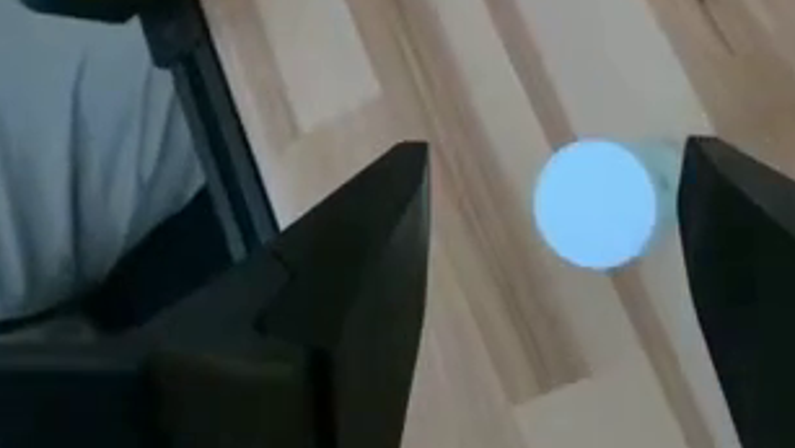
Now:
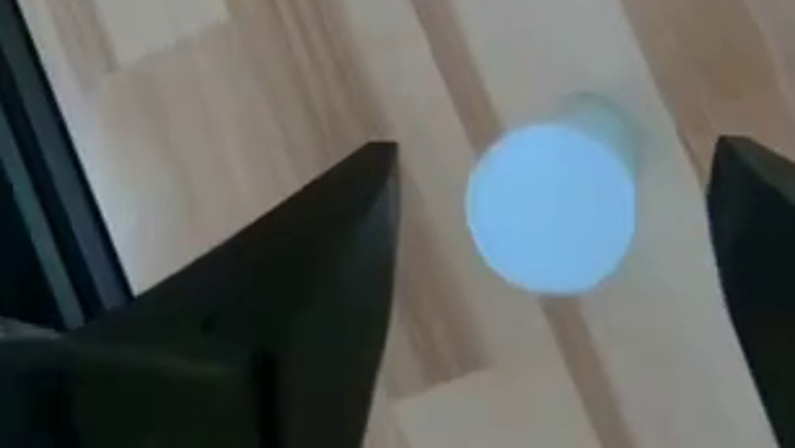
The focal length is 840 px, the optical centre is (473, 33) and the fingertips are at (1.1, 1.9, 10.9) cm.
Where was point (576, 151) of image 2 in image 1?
[615, 161]
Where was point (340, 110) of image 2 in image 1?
[464, 158]
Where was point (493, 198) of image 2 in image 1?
[551, 201]
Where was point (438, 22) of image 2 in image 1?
[537, 84]
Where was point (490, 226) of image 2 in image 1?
[551, 219]
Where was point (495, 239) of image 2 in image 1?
[555, 228]
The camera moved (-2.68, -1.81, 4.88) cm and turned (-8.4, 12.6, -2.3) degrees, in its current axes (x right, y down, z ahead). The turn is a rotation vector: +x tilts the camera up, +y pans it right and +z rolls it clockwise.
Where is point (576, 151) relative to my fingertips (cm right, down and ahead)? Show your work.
Same point in image 1: (615, 161)
Lens distortion: small
Without the rotation = (615, 161) rotated by (8.4, -12.6, 2.3) degrees = (425, 37)
Parallax in x = 425 - 576 = -151 px
Pixels from centre = 425 - 473 = -48 px
Depth = (focal length * move right - pixels from centre * move ahead) / parallax = (840 * (-2.68) - (-48) * 4.88) / (-151) = (-2251.2 - (-234.24)) / (-151) = -2016.96 / (-151) = 13.4 cm
Right of the camera = (x - centre x) * depth / focal length = (576 - 473) * 13.4 / 840 = 1.6 cm
Down from the camera = (y - centre y) * depth / focal length = (151 - 33) * 13.4 / 840 = 1.9 cm
From the fingertips = (right, down, depth) - fingertips = (1.6, 1.9, 13.4) - (1.1, 1.9, 10.9) = (0.5, 0.0, 2.5) cm
Between the fingers? no
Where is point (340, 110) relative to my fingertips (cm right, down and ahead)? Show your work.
Same point in image 1: (464, 158)
Lens distortion: small
Without the rotation = (464, 158) rotated by (8.4, -12.6, 2.3) degrees = (274, 31)
Parallax in y = 31 - 110 = -79 px
Pixels from centre = 31 - 33 = -2 px
Depth = (focal length * move down - pixels from centre * move ahead) / parallax = (840 * (-1.81) - (-2) * 4.88) / (-79) = (-1520.4 - (-9.76)) / (-79) = -1510.64 / (-79) = 19.1 cm
Right of the camera = (x - centre x) * depth / focal length = (340 - 473) * 19.1 / 840 = -3.0 cm
Down from the camera = (y - centre y) * depth / focal length = (110 - 33) * 19.1 / 840 = 1.8 cm
From the fingertips = (right, down, depth) - fingertips = (-3.0, 1.8, 19.1) - (1.1, 1.9, 10.9) = (-4.1, -0.1, 8.2) cm
Between the fingers? no
